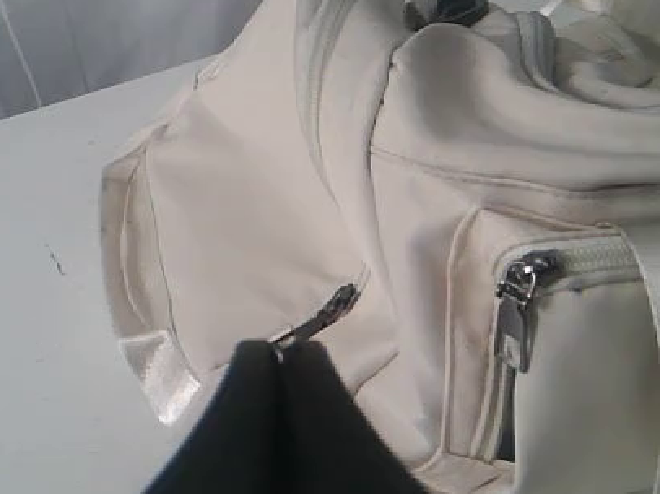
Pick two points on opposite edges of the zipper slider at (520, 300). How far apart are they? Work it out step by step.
True span ≈ 3.1 cm
Opposite edges: (503, 360), (535, 252)
Apparent span = sqrt((535 - 503)^2 + (360 - 252)^2) = 113 px
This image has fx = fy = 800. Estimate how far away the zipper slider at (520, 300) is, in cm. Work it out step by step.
Distance = focal length * true span / apparent span = 800 * 3.1 / 113 = 21.9 cm
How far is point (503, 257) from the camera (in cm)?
21.2
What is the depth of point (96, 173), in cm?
59.1
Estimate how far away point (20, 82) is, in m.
0.777
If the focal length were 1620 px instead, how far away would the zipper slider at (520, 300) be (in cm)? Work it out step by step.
Distance = focal length * true span / apparent span = 1620 * 3.1 / 113 = 44.4 cm
